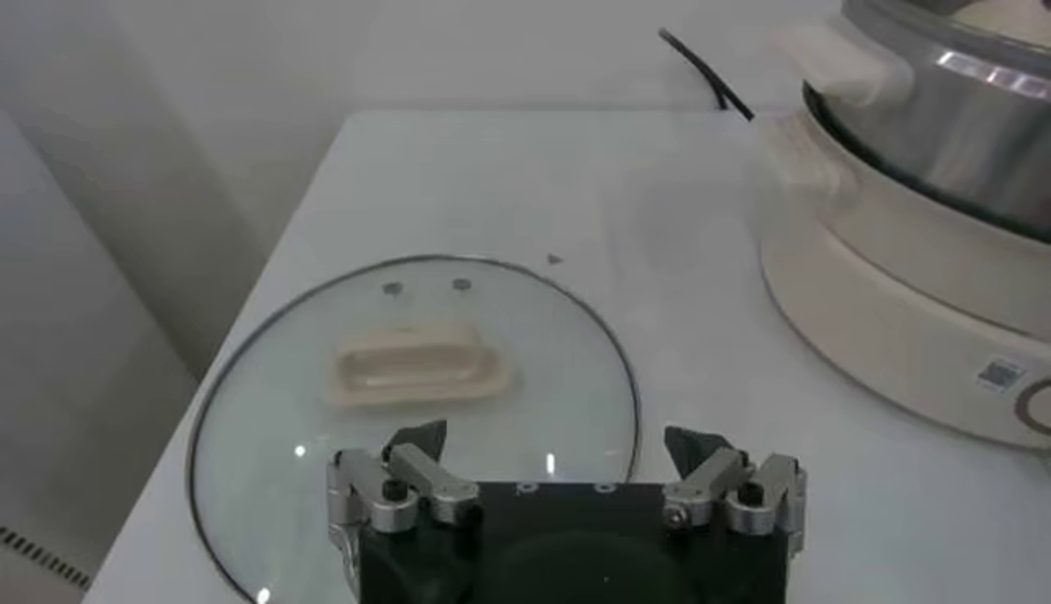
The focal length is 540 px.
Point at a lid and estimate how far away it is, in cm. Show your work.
Pixel: (340, 375)
Edges: (191, 506), (603, 324)
Apparent size = sqrt((603 - 191)**2 + (506 - 324)**2) = 450 px
Physical size ~ 28.5 cm
Distance = focal length * physical size / apparent size = 540 * 28.5 / 450 = 34.2 cm
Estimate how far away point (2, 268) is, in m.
0.52
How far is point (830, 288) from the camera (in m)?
0.36
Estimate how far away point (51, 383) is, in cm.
57.6
